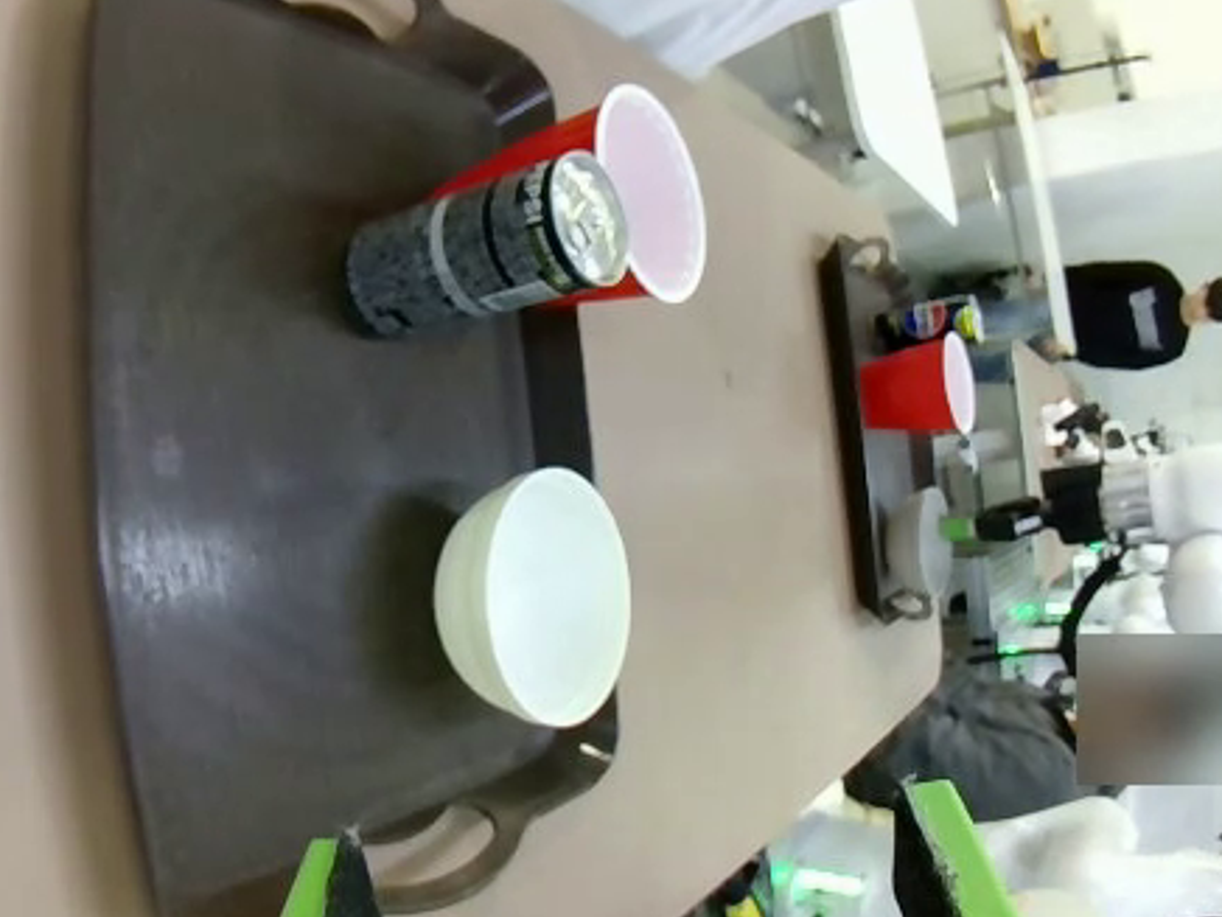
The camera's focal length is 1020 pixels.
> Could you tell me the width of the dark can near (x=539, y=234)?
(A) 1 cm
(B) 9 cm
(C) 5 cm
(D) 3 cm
C
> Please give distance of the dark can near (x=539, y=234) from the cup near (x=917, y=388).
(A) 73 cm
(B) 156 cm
A
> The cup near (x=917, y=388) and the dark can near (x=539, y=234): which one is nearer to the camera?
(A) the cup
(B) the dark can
B
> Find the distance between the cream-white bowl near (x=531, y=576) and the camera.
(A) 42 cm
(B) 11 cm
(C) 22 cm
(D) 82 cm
A
